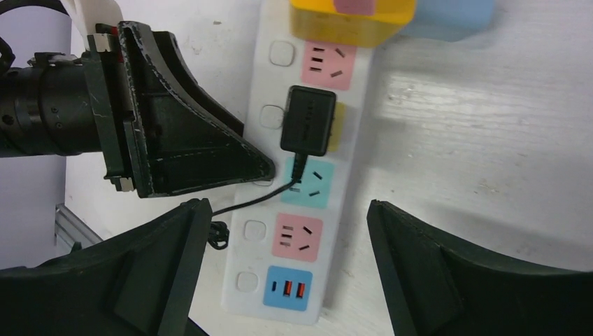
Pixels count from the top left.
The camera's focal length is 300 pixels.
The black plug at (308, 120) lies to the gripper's right.
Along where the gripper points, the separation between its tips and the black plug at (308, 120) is 3.9 centimeters.
